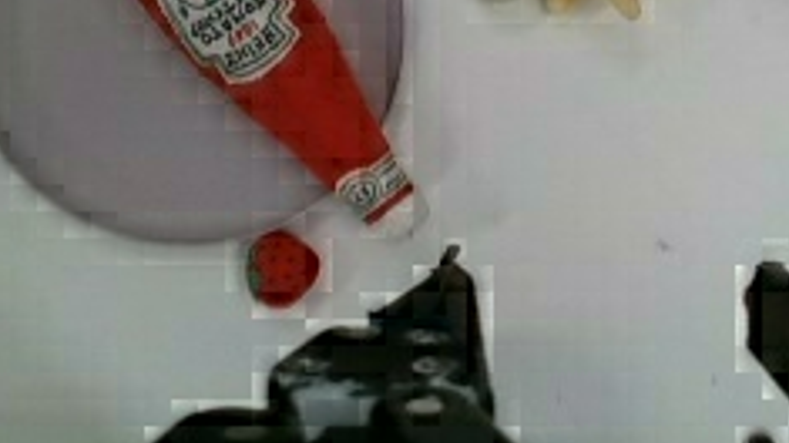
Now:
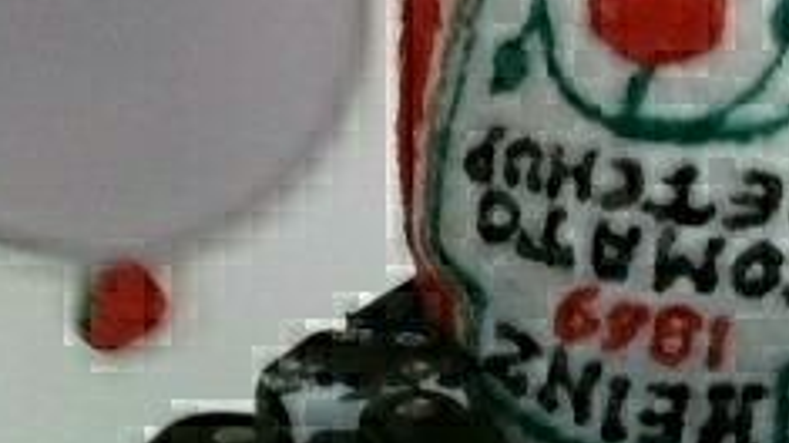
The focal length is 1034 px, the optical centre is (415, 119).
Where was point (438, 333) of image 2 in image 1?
on the gripper
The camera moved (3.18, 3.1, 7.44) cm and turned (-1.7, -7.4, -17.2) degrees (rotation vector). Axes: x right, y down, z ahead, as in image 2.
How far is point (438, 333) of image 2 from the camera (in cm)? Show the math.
In image 1: it moves with the camera, so can't triangulate
Depth ≈ 14.1 cm
